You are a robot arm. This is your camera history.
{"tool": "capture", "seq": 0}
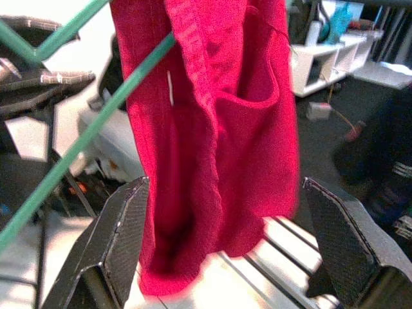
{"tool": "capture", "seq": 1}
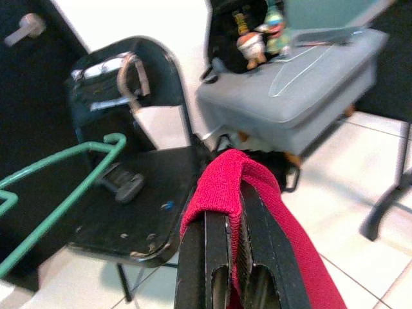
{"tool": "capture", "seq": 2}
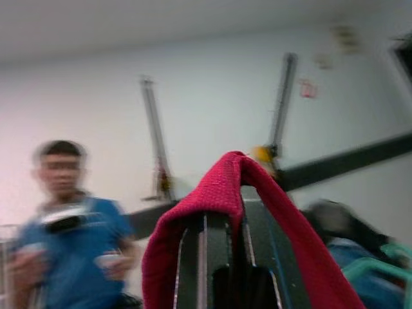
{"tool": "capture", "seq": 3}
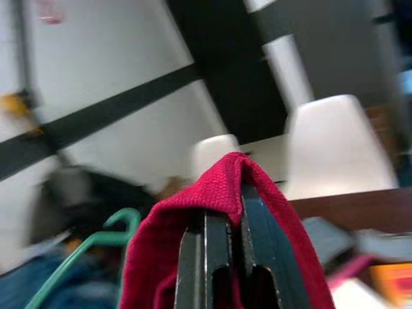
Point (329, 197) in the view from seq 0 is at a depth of 3.6 inches.
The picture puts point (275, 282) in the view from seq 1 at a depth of 2.5 inches.
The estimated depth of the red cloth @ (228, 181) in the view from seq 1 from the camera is 3.4 inches.
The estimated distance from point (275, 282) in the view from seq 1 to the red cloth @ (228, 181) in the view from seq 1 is 1.3 inches.
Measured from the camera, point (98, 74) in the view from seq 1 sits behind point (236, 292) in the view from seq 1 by 27.1 inches.
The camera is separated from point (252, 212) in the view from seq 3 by 3.0 inches.
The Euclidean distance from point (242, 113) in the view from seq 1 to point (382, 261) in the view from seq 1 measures 25.7 inches.
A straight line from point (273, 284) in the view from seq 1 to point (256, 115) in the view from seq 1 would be 36.5 inches long.
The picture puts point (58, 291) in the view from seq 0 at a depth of 2.5 inches.
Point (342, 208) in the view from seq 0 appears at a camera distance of 3.3 inches.
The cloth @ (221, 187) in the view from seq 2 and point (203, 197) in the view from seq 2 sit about 0.3 inches from each other.
